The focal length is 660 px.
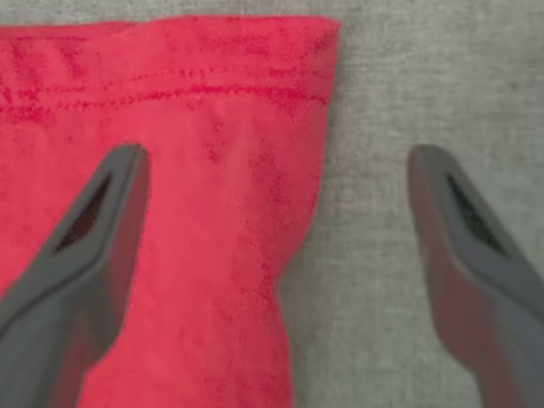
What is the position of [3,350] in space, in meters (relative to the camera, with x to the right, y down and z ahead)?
(-0.029, 0.016, 0.073)

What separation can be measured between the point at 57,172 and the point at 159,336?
0.161ft

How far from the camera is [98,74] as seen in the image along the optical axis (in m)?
0.168

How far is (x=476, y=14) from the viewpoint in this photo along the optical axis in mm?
148

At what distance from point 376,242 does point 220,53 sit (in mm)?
58

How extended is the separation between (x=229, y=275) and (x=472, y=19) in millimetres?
81

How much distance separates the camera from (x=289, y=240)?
0.495 ft

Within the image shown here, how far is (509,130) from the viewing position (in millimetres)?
143

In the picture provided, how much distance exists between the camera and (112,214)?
9.1 centimetres

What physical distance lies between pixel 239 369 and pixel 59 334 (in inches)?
3.05

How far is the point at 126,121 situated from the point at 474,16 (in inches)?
3.44

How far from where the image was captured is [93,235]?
0.288ft

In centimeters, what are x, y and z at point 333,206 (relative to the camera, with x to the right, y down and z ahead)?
(1.4, 0.0, 15.0)

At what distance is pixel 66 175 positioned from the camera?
0.166 meters

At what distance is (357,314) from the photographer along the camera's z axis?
0.146 meters

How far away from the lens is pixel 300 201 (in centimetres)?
15.1

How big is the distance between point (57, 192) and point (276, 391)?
7.2cm

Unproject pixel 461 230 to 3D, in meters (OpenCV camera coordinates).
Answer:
(0.025, 0.003, 0.090)
